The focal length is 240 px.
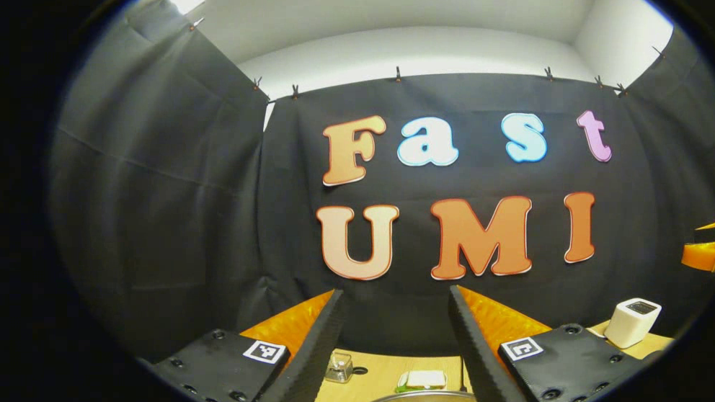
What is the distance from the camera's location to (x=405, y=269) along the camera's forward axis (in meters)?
0.658

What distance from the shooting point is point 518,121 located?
569 millimetres

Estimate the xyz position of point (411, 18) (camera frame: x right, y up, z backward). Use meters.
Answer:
(0.352, 1.623, -1.199)

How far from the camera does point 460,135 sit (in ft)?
2.098

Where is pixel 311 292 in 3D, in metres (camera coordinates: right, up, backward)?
(-0.179, -0.385, -0.782)

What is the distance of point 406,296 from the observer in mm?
649

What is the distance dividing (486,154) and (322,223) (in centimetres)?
58.5

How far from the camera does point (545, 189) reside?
51.8 centimetres

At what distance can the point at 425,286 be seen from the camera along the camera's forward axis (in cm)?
63.2

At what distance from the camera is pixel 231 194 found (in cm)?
78.1

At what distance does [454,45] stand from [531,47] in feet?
2.190

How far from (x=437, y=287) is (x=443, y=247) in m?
0.146

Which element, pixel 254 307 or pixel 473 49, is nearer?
pixel 254 307

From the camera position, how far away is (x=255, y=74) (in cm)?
177.0

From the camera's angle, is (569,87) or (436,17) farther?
(436,17)

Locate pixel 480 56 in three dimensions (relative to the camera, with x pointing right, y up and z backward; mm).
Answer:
(791, 1103, -1073)

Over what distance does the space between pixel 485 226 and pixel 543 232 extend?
7.81 inches

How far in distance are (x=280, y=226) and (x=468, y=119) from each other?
2.606 ft

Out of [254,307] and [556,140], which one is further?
[254,307]

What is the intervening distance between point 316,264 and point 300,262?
0.214ft

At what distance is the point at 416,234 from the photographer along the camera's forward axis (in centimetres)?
65.6
